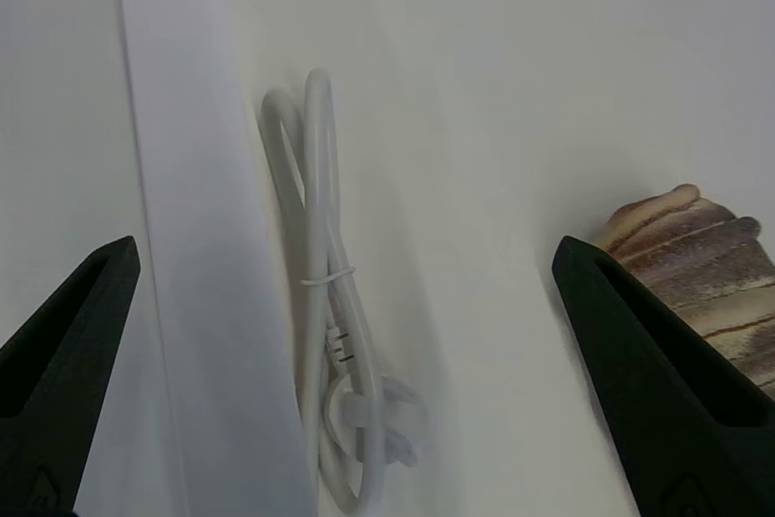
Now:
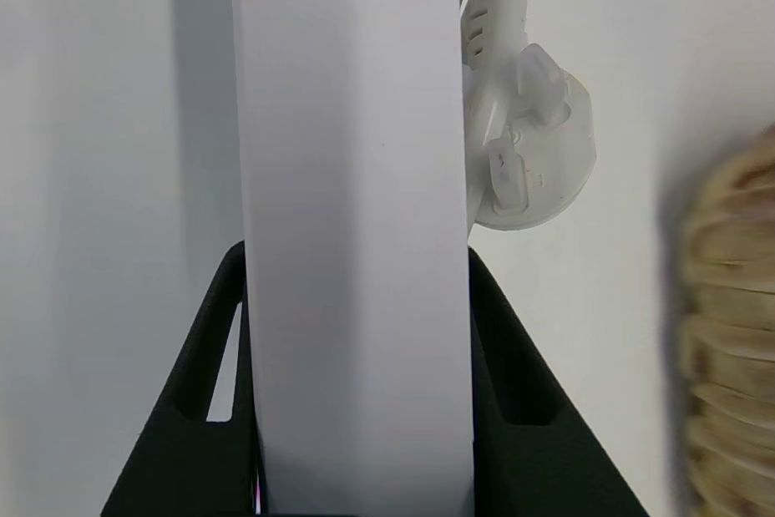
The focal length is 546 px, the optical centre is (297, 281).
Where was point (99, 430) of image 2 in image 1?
out of view
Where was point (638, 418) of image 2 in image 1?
[615, 485]
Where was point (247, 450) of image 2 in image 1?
on the gripper
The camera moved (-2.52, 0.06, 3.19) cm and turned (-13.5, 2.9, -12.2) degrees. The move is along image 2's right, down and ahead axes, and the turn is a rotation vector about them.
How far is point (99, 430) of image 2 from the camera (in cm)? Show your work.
Same point in image 1: out of view, so can't triangulate
Depth ≈ 15.0 cm
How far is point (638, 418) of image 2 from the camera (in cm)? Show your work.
Same point in image 1: (615, 485)
Lens distortion: small
Corrected for the turn = (615, 485) rotated by (13.5, -2.9, 12.2) degrees = (527, 398)
Shift in x = 527 − 638 = -111 px
Pixels from centre = 527 − 297 = 230 px
Depth = (focal length × move right − pixels from centre × move ahead) ÷ shift = (546 × (-2.52) − 230 × 3.19) ÷ (-111) = (-1375.92 − 733.7) ÷ (-111) = -2109.62 ÷ (-111) = 19.0 cm
